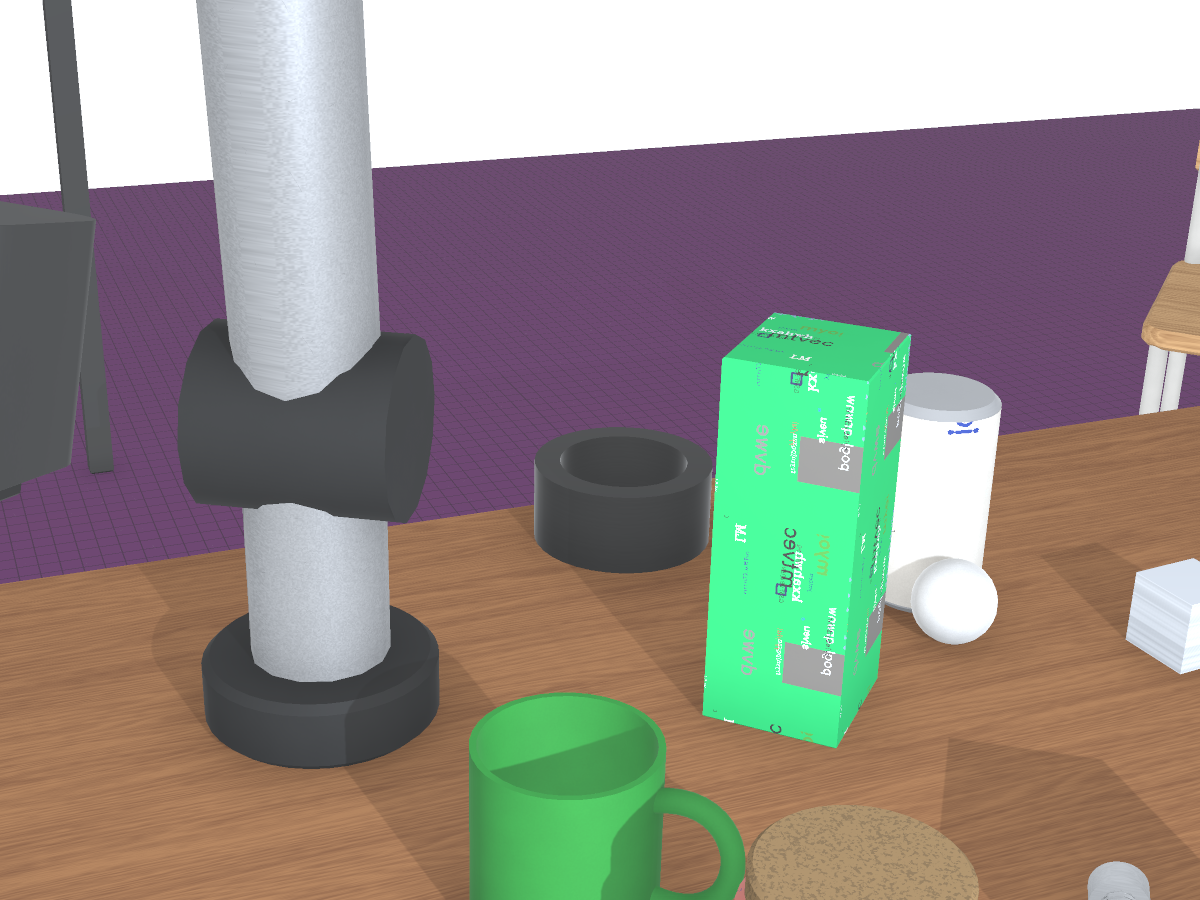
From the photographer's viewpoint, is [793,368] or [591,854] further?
[793,368]

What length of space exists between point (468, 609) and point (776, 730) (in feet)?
0.66

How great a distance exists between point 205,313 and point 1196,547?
3.20m

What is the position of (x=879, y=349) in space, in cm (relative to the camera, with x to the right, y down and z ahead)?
(13.0, -4.7, 81.4)

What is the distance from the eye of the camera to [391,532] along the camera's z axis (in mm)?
1057

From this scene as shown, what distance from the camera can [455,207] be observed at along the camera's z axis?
4.87 m

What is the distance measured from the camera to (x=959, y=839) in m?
0.78

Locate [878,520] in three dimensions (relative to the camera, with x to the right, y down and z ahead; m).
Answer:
(0.134, 0.034, 0.843)

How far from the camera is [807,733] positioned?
2.794 feet

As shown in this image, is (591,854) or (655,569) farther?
(655,569)

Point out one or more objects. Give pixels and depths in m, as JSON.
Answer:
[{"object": "box", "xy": [803, 524], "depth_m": 0.812}, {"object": "ball", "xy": [954, 601], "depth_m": 0.921}]

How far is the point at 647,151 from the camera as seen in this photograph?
18.156 ft

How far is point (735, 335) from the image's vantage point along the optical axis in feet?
12.90

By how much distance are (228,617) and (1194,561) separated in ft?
1.73

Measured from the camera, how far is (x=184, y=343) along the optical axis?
3794mm

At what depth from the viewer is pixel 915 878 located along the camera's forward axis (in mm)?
584

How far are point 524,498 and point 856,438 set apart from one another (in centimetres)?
232.8

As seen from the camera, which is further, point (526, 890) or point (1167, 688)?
point (1167, 688)
